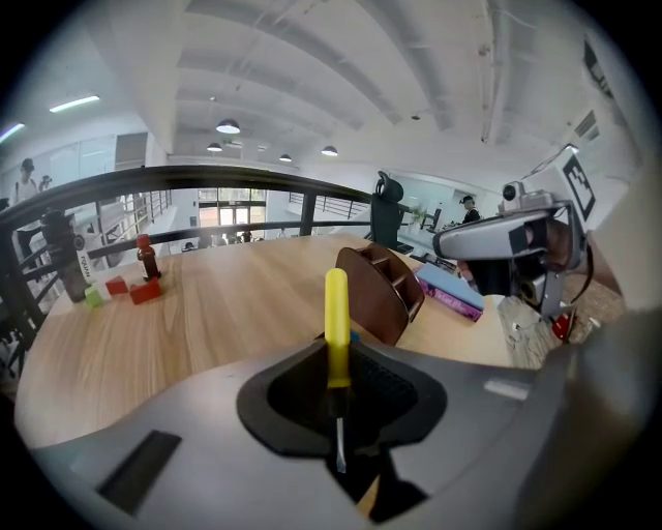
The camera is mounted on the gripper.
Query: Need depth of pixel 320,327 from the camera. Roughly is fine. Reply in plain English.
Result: Pixel 320,327 sits about 0.25 meters away.
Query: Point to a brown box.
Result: 379,292
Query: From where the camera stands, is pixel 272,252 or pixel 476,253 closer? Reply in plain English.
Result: The nearer one is pixel 476,253.
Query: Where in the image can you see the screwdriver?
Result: 336,323
